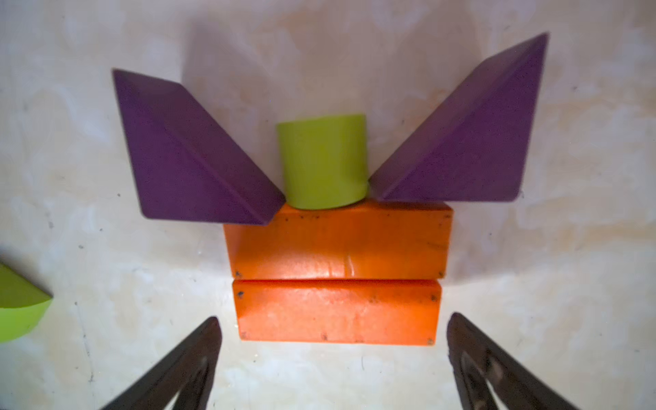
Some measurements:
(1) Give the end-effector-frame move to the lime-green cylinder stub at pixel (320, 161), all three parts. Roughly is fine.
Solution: 0 centimetres to the left, 6 centimetres up, 2 centimetres forward.
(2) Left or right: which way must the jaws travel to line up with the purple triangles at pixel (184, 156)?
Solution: Left.
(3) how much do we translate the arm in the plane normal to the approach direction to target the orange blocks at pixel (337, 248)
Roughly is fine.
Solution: 0 centimetres to the right, 3 centimetres up.
